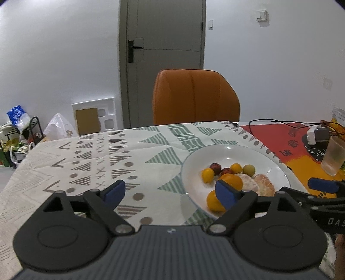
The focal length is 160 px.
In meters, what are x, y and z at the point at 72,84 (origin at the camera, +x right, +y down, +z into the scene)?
(-0.998, -0.604, 1.323)

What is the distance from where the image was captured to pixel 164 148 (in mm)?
390

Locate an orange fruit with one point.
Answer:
(213,202)

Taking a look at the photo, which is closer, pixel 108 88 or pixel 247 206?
pixel 247 206

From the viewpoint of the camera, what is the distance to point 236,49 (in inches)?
42.29

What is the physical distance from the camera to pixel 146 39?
4.353 ft

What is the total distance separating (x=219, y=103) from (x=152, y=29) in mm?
1129

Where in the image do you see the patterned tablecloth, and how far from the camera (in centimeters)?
(86,155), 35.8 centimeters

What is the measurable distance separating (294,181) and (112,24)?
1.736m

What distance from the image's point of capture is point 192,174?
0.284 metres

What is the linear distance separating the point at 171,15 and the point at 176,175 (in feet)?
5.481

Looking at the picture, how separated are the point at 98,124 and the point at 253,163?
156.7 cm

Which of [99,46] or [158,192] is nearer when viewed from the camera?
[158,192]

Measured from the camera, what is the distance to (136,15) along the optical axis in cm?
116.7

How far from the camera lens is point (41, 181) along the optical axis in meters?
0.262

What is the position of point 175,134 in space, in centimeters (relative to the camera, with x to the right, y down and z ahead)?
(1.3, -2.8, 46.1)

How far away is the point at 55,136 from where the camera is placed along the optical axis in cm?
126.4

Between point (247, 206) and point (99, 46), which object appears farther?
point (99, 46)

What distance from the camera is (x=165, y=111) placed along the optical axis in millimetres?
668
